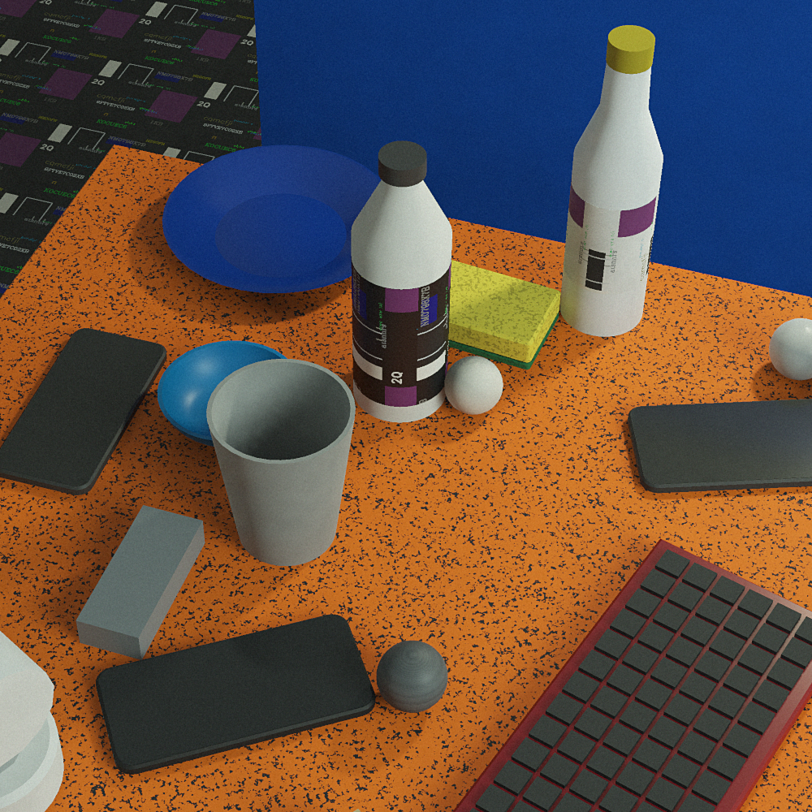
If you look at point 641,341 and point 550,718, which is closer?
point 550,718

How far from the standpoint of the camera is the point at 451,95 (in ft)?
5.73

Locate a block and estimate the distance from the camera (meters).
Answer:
(140, 582), 1.137 meters

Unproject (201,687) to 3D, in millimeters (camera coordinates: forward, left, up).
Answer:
(1099, 120, -166)

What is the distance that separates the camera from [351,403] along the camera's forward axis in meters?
1.13

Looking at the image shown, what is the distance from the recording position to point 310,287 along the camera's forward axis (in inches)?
52.41

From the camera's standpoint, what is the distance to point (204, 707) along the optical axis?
108.8 cm

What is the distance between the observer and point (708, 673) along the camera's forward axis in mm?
1099

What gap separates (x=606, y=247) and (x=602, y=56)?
44.2 centimetres

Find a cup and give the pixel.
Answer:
[282,427]

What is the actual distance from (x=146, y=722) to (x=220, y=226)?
0.46 m

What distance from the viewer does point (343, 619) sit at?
1.14m

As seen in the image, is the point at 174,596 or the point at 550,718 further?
the point at 174,596

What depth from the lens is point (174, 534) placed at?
1.17m

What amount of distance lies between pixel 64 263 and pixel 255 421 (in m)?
0.29

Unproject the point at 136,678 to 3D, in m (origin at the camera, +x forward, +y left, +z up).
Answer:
(1.103, 0.159, -0.161)

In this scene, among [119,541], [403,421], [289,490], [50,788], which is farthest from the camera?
[403,421]

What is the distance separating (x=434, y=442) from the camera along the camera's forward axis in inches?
49.37

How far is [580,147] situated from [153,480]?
0.36m
